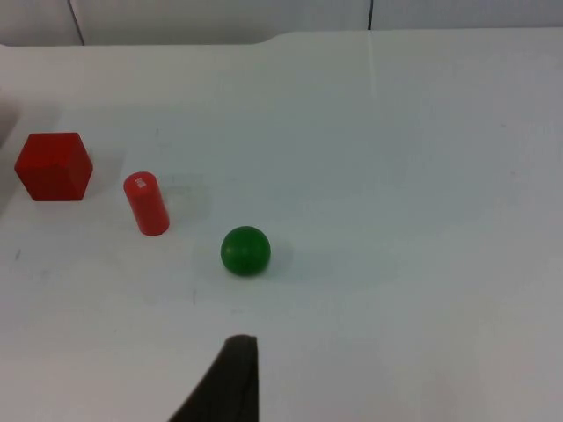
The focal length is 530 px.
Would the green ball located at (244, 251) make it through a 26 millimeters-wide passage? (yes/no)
no
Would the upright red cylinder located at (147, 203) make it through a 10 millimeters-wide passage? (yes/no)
no
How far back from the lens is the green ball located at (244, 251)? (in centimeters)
45.5 centimeters
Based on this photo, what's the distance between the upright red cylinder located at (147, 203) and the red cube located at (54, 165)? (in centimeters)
10.5 centimeters
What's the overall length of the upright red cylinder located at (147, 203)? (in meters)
0.066 meters
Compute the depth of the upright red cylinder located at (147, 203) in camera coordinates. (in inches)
18.7 inches
